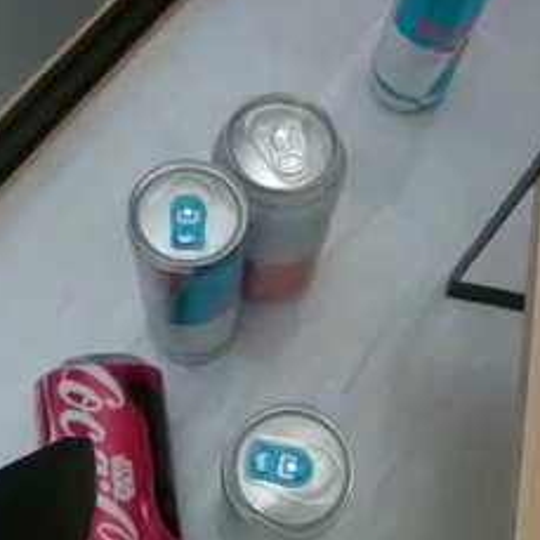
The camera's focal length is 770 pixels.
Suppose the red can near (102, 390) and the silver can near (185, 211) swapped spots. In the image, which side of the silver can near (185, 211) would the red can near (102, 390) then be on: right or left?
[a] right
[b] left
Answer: [a] right
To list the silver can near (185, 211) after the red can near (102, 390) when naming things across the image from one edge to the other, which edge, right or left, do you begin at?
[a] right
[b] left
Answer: [b] left
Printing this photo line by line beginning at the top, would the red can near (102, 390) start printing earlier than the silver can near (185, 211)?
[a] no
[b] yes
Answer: [a] no
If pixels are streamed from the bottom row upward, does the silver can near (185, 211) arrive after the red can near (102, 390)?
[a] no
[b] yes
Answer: [b] yes
